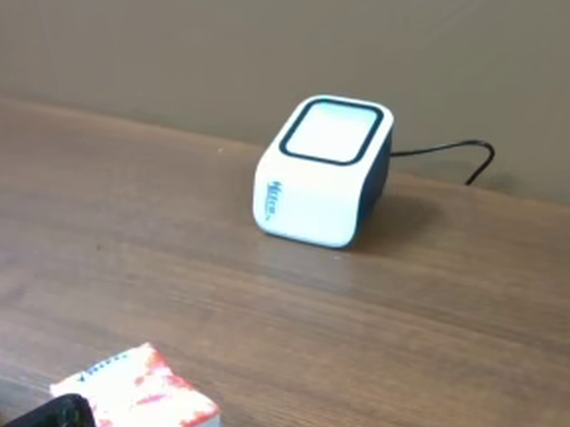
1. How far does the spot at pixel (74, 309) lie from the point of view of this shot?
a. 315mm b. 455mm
b.
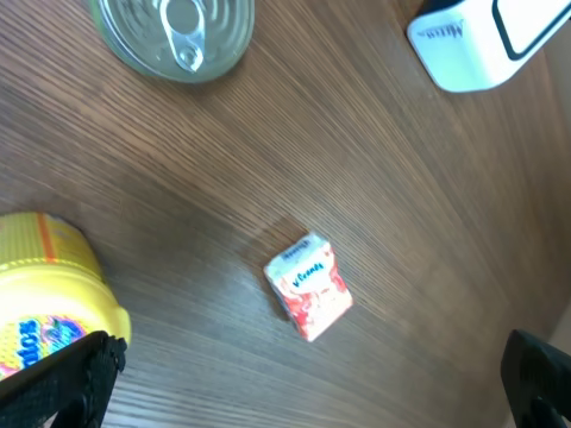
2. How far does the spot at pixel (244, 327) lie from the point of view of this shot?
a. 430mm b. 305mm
b.
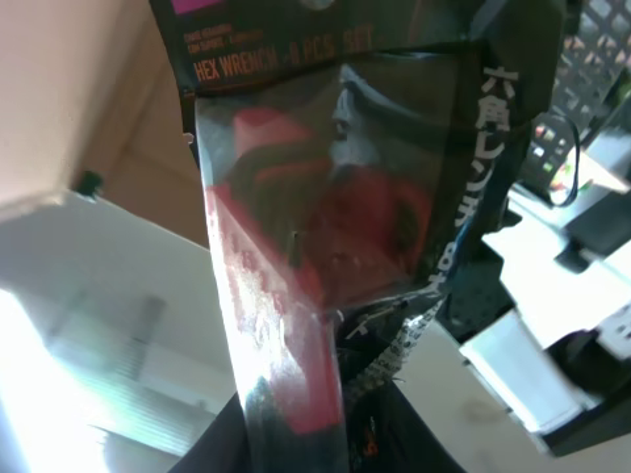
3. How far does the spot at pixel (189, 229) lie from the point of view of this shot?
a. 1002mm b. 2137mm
a.
